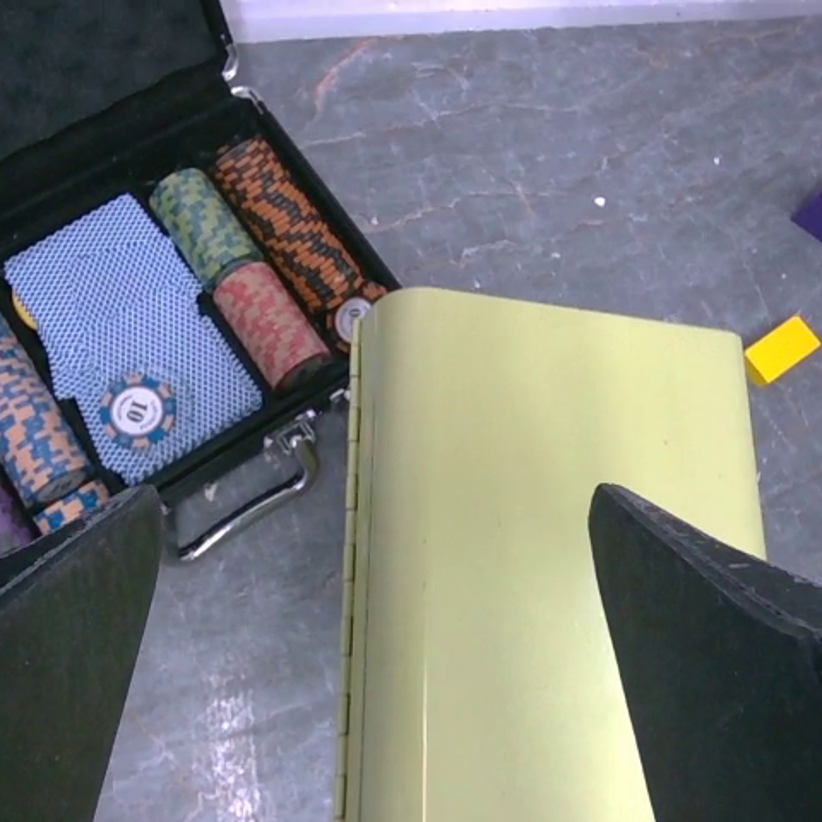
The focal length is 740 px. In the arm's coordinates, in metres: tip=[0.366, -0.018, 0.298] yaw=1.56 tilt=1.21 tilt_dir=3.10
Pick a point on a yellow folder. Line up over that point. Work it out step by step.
Yellow folder: pixel (526, 401)
Where the gripper would land: (356, 569)
Gap right in the image ≈ 0.058 m
Gap up in the image ≈ 0.057 m
Image right, in the arm's axes = (cos(yaw), sin(yaw)) = (cos(1.56), sin(1.56)) = (0.011, 1.000)
Image up, in the arm's axes = (-sin(yaw), cos(yaw)) = (-1.000, 0.011)
Move = gap right · image right + gap up · image up = 0.058 · (0.011, 1.000) + 0.057 · (-1.000, 0.011) = (-0.056, 0.059) m
Goal = tip + move = (0.366, -0.018) + (-0.056, 0.059) = (0.310, 0.041) m
Length of the move = √((-0.056)² + 0.059²) = 0.081 m
Lined up already (within 0.02 m)? 0.081 ≥ 0.02, so no
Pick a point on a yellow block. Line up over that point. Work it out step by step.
Yellow block: pixel (788, 343)
Where the gripper would land: (356, 569)
Gap right in the image ≈ 0.285 m
Gap up in the image ≈ 0.164 m
Image right, in the arm's axes = (cos(yaw), sin(yaw)) = (cos(1.56), sin(1.56)) = (0.011, 1.000)
Image up, in the arm's axes = (-sin(yaw), cos(yaw)) = (-1.000, 0.011)
Move = gap right · image right + gap up · image up = 0.285 · (0.011, 1.000) + 0.164 · (-1.000, 0.011) = (-0.161, 0.287) m
Goal = tip + move = (0.366, -0.018) + (-0.161, 0.287) = (0.205, 0.269) m
Length of the move = √((-0.161)² + 0.287²) = 0.329 m
Lined up already (within 0.02 m)? 0.329 ≥ 0.02, so no
